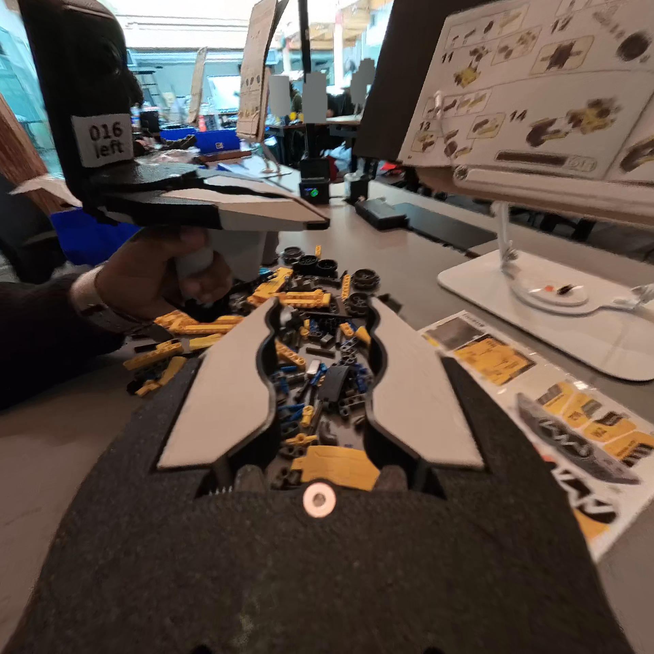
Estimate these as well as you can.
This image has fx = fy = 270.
Query: please estimate depth for the sticker sheet located at <496, 357>
Measure in centimetres.
Result: 26.4
Query: please estimate depth for the spot at <482, 469>
Measure in centimetres.
Result: 6.2
Query: please estimate depth for the spot at <296, 440>
Measure in centimetres.
Result: 20.2
Query: please estimate depth for the spot at <28, 580>
Measure in centimetres.
Result: 15.6
Query: please estimate depth for the spot at <541, 78>
Measure in centimetres.
Result: 21.0
Query: please estimate depth for the spot at <23, 603>
Measure in centimetres.
Result: 14.9
Query: So how far away from us is the spot at <375, 302> in this picture, in centimetres?
Result: 12.7
Query: What is the distance between the camera and the spot at <37, 484>, in centimetres?
Result: 19.7
